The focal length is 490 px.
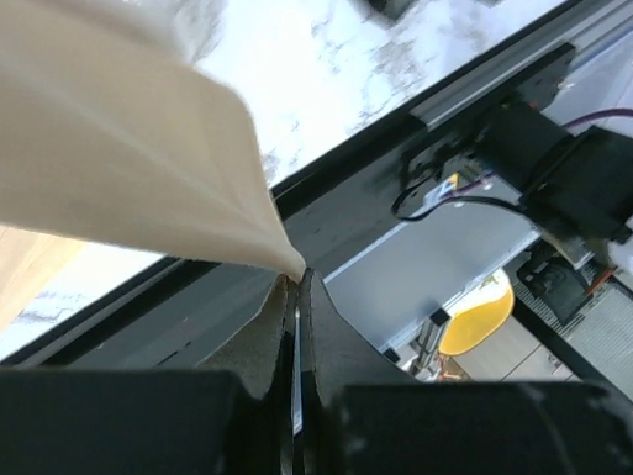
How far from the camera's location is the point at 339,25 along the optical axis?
23.6 centimetres

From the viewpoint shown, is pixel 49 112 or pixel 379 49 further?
pixel 379 49

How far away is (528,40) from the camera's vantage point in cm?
37.5

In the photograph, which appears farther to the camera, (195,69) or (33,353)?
(33,353)

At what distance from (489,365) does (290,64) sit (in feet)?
12.674

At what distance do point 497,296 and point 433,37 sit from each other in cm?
146.5

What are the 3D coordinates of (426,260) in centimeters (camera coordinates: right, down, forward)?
(13.3, 2.8, 59.2)

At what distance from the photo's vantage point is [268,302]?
114mm

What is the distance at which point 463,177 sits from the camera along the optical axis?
0.453m

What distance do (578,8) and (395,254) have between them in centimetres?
27.0

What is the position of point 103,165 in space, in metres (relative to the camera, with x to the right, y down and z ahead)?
(-0.082, -0.028, 0.183)

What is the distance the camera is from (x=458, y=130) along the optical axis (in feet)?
1.264

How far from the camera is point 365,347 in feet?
0.291

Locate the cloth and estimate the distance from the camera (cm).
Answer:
(61, 156), 17.6 cm

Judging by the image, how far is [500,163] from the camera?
0.396 meters

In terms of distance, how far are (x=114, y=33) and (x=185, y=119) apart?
0.043 m

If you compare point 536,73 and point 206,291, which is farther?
point 536,73

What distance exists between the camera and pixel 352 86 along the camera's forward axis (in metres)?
0.277
